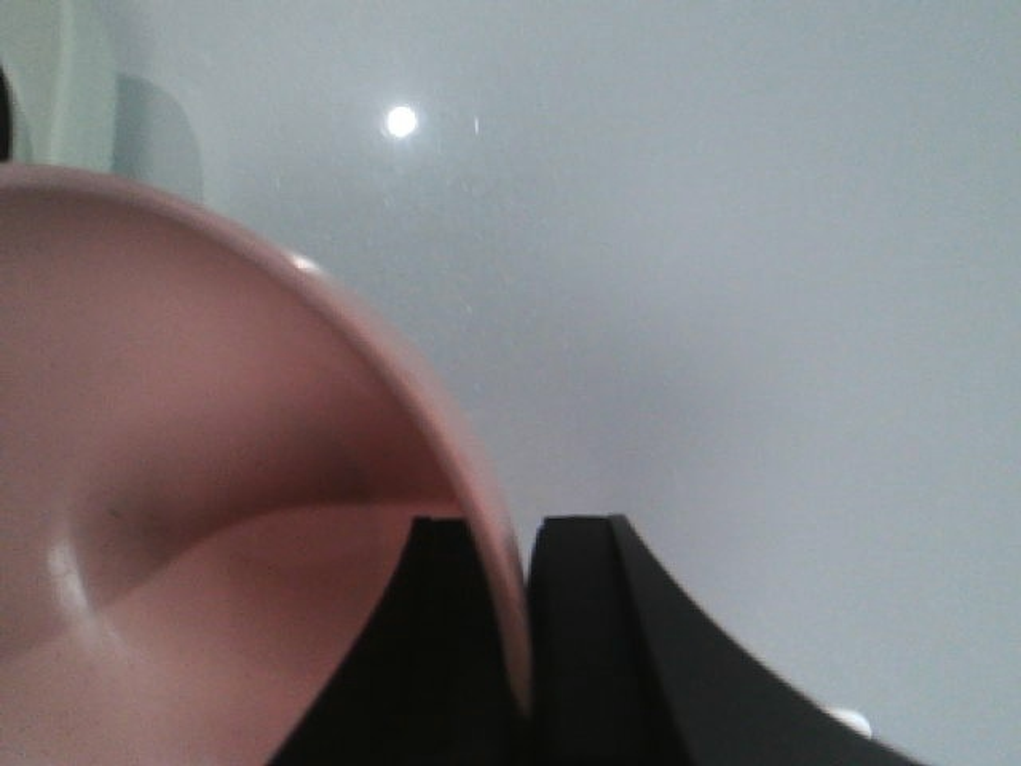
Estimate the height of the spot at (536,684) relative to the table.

0.190 m

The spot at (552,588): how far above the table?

0.178 m

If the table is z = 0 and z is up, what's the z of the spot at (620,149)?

0.000 m

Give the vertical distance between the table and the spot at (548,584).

0.177 m

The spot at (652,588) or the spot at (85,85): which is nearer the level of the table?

The spot at (85,85)

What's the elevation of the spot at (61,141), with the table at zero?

0.057 m

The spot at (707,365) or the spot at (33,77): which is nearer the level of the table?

The spot at (707,365)

